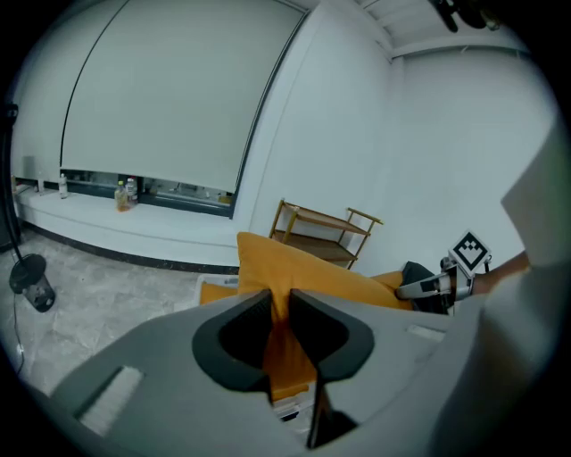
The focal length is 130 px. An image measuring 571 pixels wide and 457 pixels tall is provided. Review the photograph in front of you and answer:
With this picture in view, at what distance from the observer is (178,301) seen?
68.2 centimetres

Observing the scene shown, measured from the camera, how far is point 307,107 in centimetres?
69.9

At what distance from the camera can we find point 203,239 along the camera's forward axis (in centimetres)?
84.6

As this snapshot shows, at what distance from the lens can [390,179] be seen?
93.9 cm

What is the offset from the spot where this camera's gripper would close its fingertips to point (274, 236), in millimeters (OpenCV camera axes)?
(-79, 12, 853)

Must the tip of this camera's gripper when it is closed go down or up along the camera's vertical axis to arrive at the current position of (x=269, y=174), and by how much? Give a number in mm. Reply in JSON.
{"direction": "up", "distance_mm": 394}

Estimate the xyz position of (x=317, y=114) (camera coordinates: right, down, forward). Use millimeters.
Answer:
(222, -767, 737)

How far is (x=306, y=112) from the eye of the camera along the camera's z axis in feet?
2.33

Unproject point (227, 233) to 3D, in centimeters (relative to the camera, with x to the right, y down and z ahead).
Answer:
(-40.4, 3.9, 92.4)

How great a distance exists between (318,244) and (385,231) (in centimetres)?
57.8

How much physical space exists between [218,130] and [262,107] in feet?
1.10

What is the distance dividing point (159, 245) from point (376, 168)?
1.89 meters

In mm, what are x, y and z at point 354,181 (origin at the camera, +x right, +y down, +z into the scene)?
(615, -406, 1064)

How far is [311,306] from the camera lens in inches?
3.21

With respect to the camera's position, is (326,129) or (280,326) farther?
(326,129)

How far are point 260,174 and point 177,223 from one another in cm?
71.0

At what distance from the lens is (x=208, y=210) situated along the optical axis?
1077 mm

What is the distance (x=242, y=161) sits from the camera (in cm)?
88.1

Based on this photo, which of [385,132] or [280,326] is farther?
[385,132]

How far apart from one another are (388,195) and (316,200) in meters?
0.64

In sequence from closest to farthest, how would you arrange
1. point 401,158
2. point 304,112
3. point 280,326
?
1. point 280,326
2. point 304,112
3. point 401,158

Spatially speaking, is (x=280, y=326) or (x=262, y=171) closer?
(x=280, y=326)

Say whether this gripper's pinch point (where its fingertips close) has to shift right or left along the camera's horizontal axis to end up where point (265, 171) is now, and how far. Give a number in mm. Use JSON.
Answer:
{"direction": "left", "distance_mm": 126}

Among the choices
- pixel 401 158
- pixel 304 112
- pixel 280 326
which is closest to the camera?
pixel 280 326

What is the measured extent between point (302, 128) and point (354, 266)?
1.24 meters

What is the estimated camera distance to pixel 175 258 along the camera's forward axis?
819 mm

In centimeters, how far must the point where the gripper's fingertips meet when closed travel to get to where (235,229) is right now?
84.7
